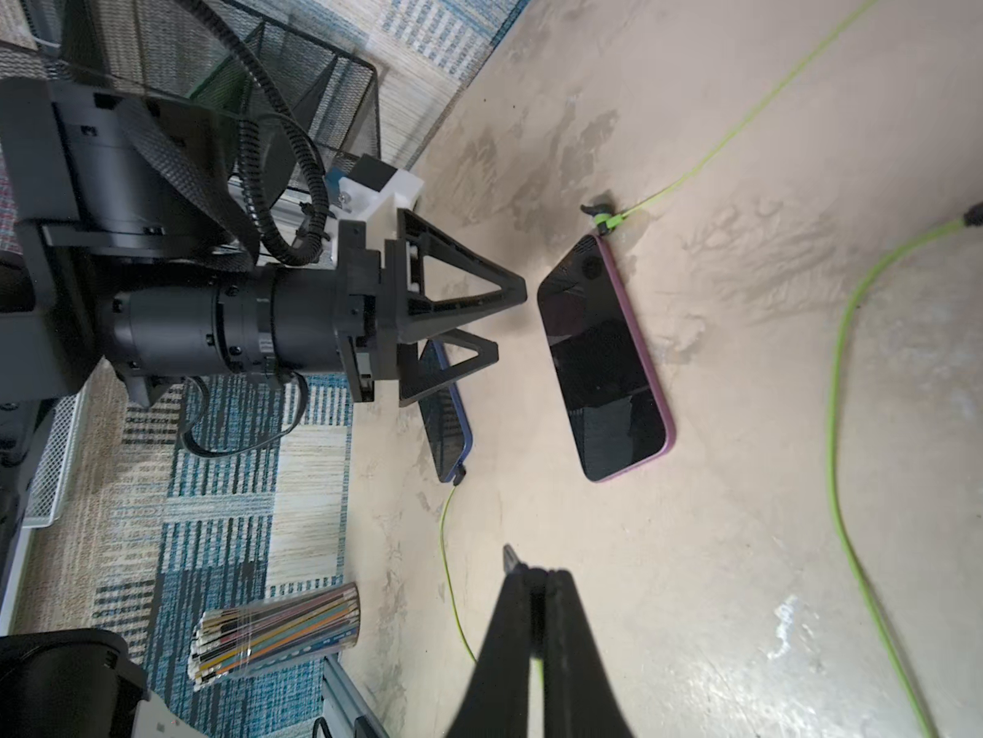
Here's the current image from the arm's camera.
<question>Estimate the real-world distance between the blue-edged phone located at (447,428) and the purple-edged phone located at (619,416). Use mm.</question>
<answer>232</answer>
<question>How far is the blue-edged phone located at (447,428) from me, looking through this camera, in mm?</question>
<answer>437</answer>
<question>Tell me the actual length of the purple-edged phone located at (619,416). Use mm.</question>
<answer>149</answer>
